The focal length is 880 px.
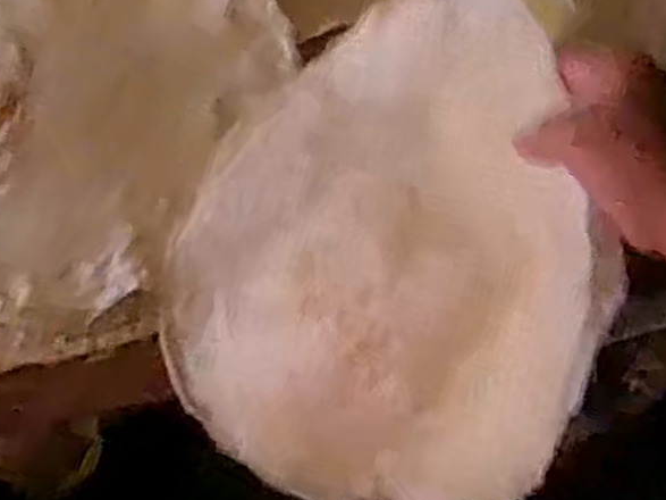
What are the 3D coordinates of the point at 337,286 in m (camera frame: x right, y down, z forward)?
(0.004, 0.023, 0.556)

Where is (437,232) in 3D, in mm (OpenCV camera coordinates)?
(64, -11, 530)

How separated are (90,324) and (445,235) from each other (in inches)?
9.86

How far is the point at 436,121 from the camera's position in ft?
1.883

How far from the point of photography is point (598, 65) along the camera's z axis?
395 mm

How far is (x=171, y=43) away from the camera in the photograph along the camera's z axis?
0.719 meters

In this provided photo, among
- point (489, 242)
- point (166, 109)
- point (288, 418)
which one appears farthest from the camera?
point (166, 109)

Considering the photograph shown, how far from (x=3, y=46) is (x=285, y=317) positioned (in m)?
0.343

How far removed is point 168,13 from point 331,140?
0.208 meters

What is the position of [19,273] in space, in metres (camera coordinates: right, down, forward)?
(-0.212, 0.015, 0.625)

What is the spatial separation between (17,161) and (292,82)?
8.32 inches

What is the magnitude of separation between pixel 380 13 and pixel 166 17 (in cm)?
18.9

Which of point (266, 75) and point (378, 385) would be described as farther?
point (266, 75)

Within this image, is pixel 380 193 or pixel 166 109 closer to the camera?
pixel 380 193

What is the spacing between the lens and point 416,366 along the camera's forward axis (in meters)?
0.514

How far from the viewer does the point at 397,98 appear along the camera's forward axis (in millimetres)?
613

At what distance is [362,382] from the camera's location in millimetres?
528

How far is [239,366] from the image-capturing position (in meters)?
0.574

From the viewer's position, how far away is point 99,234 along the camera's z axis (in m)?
0.643

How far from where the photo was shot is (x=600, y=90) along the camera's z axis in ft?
1.291

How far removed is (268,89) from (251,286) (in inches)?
7.28

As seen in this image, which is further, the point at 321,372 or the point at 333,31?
the point at 333,31

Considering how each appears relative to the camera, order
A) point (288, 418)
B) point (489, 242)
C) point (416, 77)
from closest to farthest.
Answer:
point (489, 242)
point (288, 418)
point (416, 77)
